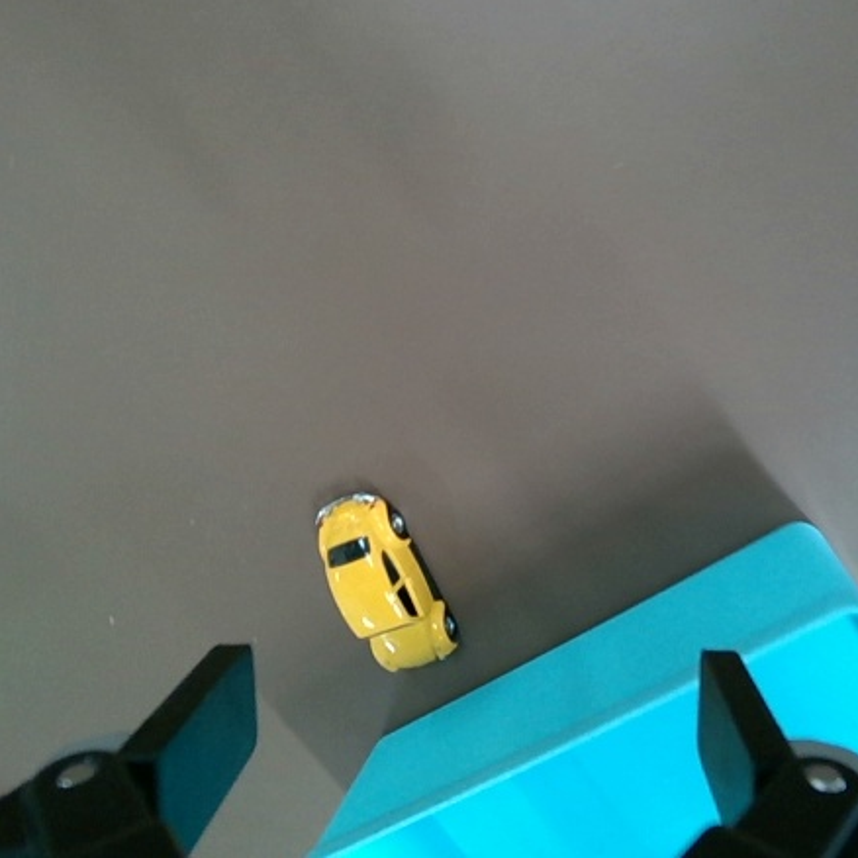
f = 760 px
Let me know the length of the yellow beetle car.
104 millimetres
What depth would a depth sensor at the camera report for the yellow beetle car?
403 millimetres
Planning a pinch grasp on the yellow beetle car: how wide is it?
51 millimetres
